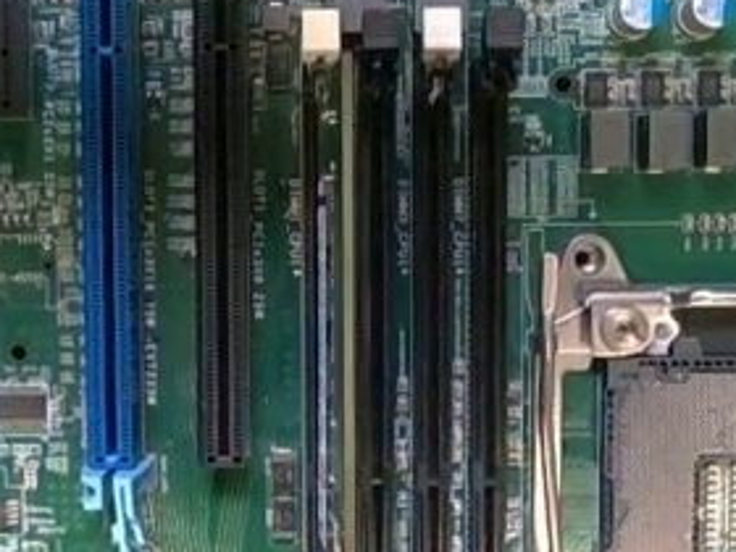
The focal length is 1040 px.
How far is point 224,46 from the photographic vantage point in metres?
0.184

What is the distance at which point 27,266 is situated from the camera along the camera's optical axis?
191 mm

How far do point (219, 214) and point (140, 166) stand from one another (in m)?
0.018

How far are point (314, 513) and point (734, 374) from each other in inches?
3.22

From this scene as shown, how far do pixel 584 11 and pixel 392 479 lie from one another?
0.093 metres

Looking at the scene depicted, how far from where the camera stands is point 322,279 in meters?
0.193

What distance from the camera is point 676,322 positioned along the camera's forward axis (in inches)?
7.82

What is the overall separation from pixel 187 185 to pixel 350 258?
0.033 m

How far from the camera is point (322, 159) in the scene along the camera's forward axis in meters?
0.192

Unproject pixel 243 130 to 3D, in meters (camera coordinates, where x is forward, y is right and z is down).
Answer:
(0.189, -0.023, -0.027)

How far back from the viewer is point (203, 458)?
0.186 meters

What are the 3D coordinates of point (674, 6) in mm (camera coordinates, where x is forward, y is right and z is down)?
(197, 55, -49)

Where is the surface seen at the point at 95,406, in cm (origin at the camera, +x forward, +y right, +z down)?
(18.5, -5.0, 2.4)

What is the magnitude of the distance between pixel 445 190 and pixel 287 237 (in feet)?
0.099

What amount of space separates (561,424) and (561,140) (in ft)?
0.172

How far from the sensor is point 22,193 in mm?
190

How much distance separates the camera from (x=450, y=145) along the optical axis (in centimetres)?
19.2

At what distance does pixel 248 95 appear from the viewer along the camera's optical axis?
19.1 cm
